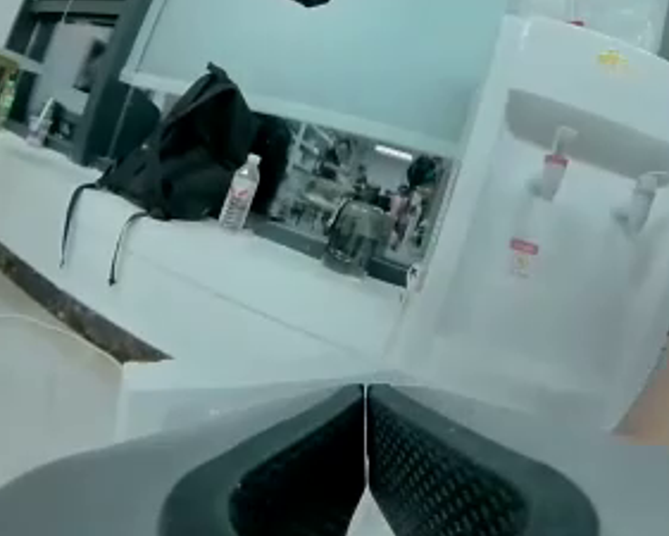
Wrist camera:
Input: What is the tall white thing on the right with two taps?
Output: A water dispenser
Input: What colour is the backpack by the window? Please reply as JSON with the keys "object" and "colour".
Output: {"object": "backpack", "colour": "black"}
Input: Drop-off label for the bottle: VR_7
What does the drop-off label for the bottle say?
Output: VR_7
Input: How far apart are the surface at x=570, y=396 and the spot near x=196, y=301 in real space, point to point?
Output: 31.0 in
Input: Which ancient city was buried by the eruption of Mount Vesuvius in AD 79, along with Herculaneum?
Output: Pompeii
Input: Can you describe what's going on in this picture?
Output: A gripper's jaws point towards a white ledge beneath a window, where a bag, a bottle and a clear container are standing. A white water dispenser with two taps is on the right. Through the glass you can glimpse a busy, brightly lit room.
Input: From the surface at x=546, y=27, how far is the surface at x=65, y=165?
Output: 60.4 in
